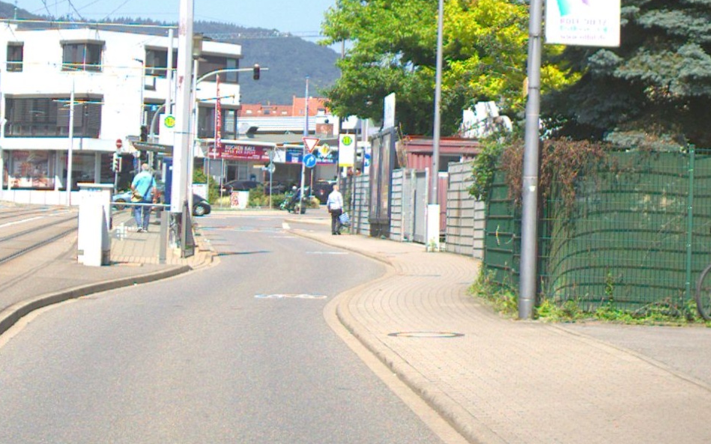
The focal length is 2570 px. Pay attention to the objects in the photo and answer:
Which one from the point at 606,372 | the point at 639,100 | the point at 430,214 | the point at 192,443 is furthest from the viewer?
the point at 430,214

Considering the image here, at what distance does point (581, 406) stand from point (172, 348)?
23.1 feet

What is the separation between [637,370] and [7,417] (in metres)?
5.71

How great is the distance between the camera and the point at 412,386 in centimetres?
1959

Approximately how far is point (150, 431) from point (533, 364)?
6.04 m

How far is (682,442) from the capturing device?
1506cm

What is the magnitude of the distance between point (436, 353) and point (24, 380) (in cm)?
433

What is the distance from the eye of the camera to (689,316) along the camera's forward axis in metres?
27.6

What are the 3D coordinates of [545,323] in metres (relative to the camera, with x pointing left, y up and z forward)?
(-1.99, -1.05, 27.06)

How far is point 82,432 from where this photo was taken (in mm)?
15700

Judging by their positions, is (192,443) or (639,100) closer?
(192,443)

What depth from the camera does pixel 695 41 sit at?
114 feet

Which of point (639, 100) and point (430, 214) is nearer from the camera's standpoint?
point (639, 100)

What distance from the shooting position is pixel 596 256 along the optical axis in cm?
2771

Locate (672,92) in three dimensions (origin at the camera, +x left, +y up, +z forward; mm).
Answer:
(-4370, 1781, 35732)

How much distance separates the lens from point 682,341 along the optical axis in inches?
965

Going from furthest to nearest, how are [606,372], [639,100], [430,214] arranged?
[430,214]
[639,100]
[606,372]

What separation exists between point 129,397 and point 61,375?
2237mm

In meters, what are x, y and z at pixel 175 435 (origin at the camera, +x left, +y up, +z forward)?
(1.09, -1.28, 15.51)

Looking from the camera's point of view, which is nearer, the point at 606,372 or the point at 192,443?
the point at 192,443

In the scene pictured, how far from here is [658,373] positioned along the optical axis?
20.1 meters

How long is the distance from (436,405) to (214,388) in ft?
6.19

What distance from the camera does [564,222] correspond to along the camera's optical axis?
27996 millimetres
